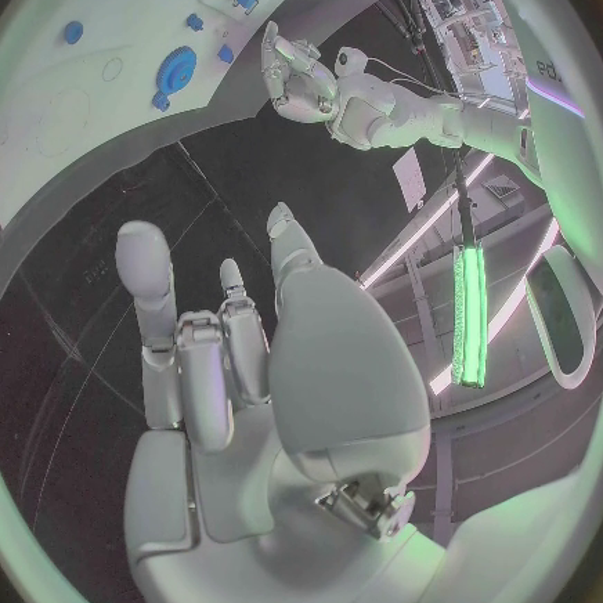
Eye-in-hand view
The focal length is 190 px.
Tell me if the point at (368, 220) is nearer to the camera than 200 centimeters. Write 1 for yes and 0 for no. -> 1
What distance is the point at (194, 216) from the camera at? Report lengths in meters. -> 0.829 meters
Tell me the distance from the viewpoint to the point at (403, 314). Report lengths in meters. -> 2.712 meters
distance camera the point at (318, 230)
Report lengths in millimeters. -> 1141 millimeters
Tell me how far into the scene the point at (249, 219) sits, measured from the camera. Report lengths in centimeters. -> 103.1 centimeters
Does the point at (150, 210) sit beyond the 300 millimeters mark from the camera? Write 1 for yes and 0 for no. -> 1
